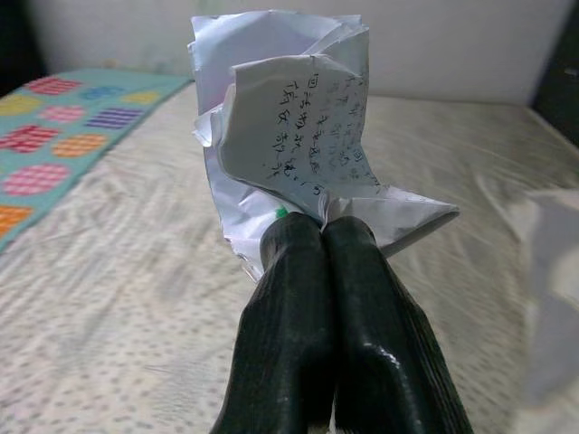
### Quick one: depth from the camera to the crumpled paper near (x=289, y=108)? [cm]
The crumpled paper near (x=289, y=108) sits about 11.8 cm away.

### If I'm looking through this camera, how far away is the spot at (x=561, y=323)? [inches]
The spot at (x=561, y=323) sits about 16.4 in away.

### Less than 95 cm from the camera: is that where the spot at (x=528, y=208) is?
yes

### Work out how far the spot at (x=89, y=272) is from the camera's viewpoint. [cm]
Around 58.9 cm.

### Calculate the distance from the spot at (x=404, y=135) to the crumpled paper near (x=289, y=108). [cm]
About 97.9 cm, straight-line.

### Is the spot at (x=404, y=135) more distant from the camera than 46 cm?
yes

